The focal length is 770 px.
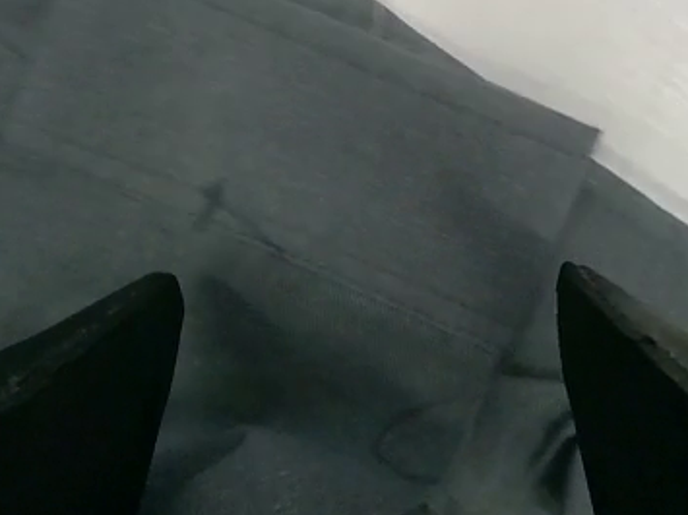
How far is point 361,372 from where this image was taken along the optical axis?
6.32 inches

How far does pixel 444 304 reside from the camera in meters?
0.162

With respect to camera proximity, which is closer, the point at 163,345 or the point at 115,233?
the point at 163,345

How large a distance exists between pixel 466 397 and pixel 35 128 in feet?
0.345

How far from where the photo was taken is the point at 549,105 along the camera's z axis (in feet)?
0.517

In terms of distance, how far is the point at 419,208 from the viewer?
0.160m

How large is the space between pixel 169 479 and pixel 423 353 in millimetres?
57

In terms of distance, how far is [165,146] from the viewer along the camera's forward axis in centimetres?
16.0

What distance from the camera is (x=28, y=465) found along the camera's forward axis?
92 mm

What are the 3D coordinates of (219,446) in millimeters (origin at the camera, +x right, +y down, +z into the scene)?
(-25, 38, 161)

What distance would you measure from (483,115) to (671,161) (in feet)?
0.137

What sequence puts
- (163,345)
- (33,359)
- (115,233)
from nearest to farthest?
1. (33,359)
2. (163,345)
3. (115,233)

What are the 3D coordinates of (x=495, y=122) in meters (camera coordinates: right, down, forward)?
(0.032, -0.028, 0.157)

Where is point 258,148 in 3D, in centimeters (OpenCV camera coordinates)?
(-1.8, -2.3, 16.0)

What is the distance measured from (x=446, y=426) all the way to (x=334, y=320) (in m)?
0.032

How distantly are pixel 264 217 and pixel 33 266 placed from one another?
1.94 inches

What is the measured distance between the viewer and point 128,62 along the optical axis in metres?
0.158

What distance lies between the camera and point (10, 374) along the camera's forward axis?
0.319 feet

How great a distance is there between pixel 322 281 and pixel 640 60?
0.081m

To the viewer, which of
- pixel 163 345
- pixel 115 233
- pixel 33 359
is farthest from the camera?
pixel 115 233

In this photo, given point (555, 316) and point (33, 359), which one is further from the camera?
point (555, 316)

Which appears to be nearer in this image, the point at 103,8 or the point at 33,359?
the point at 33,359

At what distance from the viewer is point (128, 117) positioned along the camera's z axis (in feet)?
0.522
